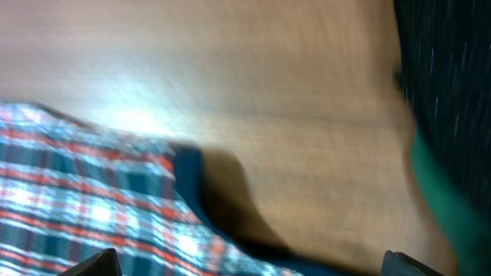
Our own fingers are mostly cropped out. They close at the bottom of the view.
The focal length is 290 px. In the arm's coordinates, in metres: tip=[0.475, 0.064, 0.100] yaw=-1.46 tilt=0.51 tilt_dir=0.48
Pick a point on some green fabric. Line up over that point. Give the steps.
Green fabric: pixel (468, 230)
Spot straight below the gripper: (288, 215)
Gap right in the image ≈ 0.106 m
Gap up in the image ≈ -0.004 m
Image right, in the arm's axes = (cos(yaw), sin(yaw)) = (cos(-1.46), sin(-1.46)) = (0.111, -0.994)
Image up, in the arm's axes = (-sin(yaw), cos(yaw)) = (0.994, 0.111)
Move = gap right * image right + gap up * image up = 0.106 * (0.111, -0.994) + (-0.004) * (0.994, 0.111) = (0.008, -0.106) m
Goal = tip + move = (0.475, 0.064) + (0.008, -0.106) = (0.483, -0.042) m
Length of the move = sqrt(0.008^2 + (-0.106)^2) = 0.106 m
Lined up to begin with (within 0.02 m)? 0.106 >= 0.02, so no
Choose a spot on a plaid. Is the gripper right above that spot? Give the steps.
Plaid: pixel (77, 198)
Spot straight below the gripper: (288, 215)
Gap right in the image ≈ -0.175 m
Gap up in the image ≈ 0.006 m
Image right, in the arm's axes = (cos(yaw), sin(yaw)) = (cos(-1.46), sin(-1.46)) = (0.111, -0.994)
Image up, in the arm's axes = (-sin(yaw), cos(yaw)) = (0.994, 0.111)
Move = gap right * image right + gap up * image up = -0.175 * (0.111, -0.994) + 0.006 * (0.994, 0.111) = (-0.013, 0.175) m
Goal = tip + move = (0.475, 0.064) + (-0.013, 0.175) = (0.462, 0.239) m
Length of the move = sqrt((-0.013)^2 + 0.175^2) = 0.175 m
Lined up (within 0.02 m)? 0.175 >= 0.02, so no
